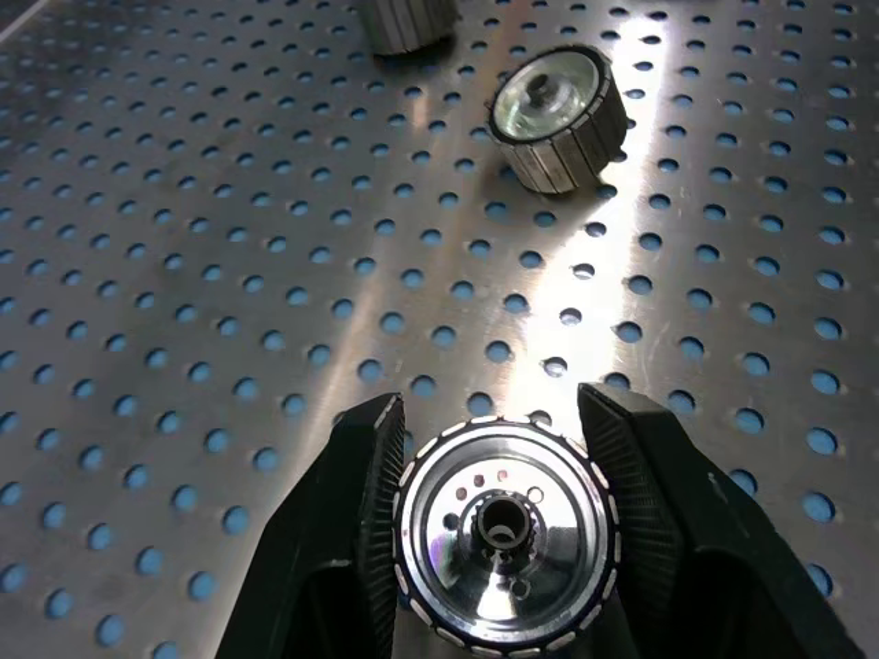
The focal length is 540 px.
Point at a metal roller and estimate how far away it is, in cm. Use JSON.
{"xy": [556, 116], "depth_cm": 15.8}
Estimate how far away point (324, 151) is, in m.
0.197
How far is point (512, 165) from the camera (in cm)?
17.2
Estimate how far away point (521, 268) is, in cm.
16.1
